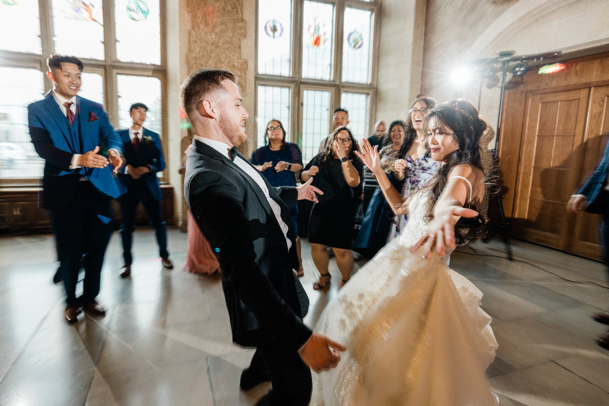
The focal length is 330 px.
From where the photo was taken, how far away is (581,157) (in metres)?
3.84

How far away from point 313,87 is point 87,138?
438 centimetres

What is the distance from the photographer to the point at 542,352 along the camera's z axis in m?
1.98

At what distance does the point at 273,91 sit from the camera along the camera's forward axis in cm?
577

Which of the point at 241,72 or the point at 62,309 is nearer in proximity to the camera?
the point at 62,309

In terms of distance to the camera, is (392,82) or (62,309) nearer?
(62,309)

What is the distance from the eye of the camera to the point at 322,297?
8.96 ft

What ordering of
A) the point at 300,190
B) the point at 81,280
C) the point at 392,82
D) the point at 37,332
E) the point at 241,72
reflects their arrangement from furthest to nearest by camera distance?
the point at 392,82 > the point at 241,72 > the point at 81,280 > the point at 37,332 > the point at 300,190

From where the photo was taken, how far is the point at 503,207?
4590 mm

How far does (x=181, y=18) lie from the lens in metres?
4.54

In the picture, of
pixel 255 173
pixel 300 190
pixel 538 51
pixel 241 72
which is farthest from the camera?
pixel 241 72

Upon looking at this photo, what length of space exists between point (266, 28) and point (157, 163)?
11.5ft

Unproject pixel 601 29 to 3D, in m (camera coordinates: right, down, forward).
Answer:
(3.11, -1.82, 3.42)

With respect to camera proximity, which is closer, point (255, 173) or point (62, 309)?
point (255, 173)

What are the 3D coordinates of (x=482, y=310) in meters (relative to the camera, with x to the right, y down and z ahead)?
(0.81, 0.49, 1.48)

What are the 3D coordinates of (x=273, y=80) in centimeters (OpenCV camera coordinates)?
(-54, -214, 566)

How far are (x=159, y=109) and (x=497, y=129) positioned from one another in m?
5.06

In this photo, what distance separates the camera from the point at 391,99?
585 centimetres

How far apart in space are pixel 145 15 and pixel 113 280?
172 inches

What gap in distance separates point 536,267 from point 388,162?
7.11ft

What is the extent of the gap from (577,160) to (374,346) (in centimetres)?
416

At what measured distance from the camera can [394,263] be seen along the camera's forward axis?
1409 mm

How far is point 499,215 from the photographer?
4309 millimetres
